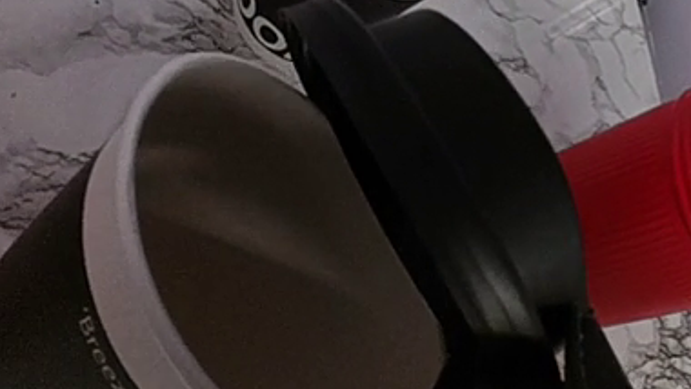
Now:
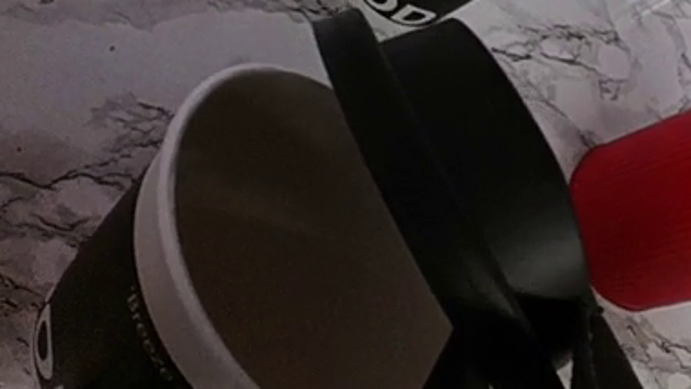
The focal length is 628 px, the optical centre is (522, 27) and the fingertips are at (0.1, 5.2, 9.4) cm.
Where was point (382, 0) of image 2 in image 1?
[273, 40]
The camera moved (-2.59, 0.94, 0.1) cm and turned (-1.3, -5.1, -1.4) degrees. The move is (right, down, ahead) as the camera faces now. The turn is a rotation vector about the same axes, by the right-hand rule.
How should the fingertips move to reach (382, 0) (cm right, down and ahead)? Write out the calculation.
Same point in image 1: (273, 40)
Lens distortion: too large to triangulate
Depth by eye ≈ 28.1 cm
Right of the camera = (x - centre x) · depth / focal length = (382 - 522) · 28.1 / 628 = -6.3 cm
Down from the camera = (y - centre y) · depth / focal length = (0 - 27) · 28.1 / 628 = -1.2 cm
From the fingertips = (right, down, depth) - fingertips = (-6.3, -1.2, 28.1) - (0.1, 5.2, 9.4) = (-6.4, -6.4, 18.7) cm
Is that point where the fingertips would close? no
